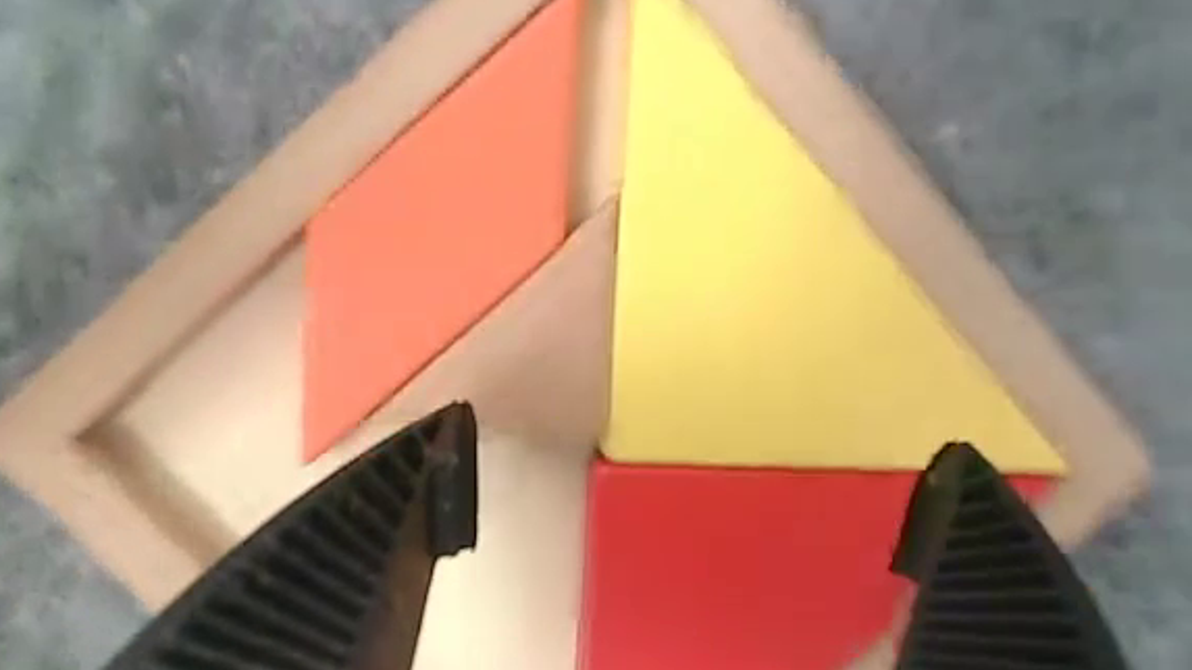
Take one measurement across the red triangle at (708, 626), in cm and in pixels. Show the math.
Actual size ≈ 4.5 cm
Edge pixels: (582, 622), (883, 633)
Size in the image = √((883 - 582)² + (633 - 622)²) = 301 px
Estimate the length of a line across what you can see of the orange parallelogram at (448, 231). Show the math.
Actual size ≈ 2.7 cm
Edge pixels: (379, 155), (505, 293)
Size in the image = √((505 - 379)² + (293 - 155)²) = 187 px
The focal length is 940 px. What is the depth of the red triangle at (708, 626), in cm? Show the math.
Distance = focal length · actual size / size in the image = 940 · 4.5 / 301 = 14.1 cm
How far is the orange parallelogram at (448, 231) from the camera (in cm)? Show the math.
Distance = focal length · actual size / size in the image = 940 · 2.7 / 187 = 13.6 cm
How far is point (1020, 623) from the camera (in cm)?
8.7
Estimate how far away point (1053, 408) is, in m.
0.143
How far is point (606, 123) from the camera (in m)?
0.137
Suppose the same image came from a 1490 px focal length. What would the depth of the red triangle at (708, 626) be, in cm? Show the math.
Distance = focal length · actual size / size in the image = 1490 · 4.5 / 301 = 22.3 cm
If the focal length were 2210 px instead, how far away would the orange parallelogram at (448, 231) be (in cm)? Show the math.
Distance = focal length · actual size / size in the image = 2210 · 2.7 / 187 = 31.9 cm
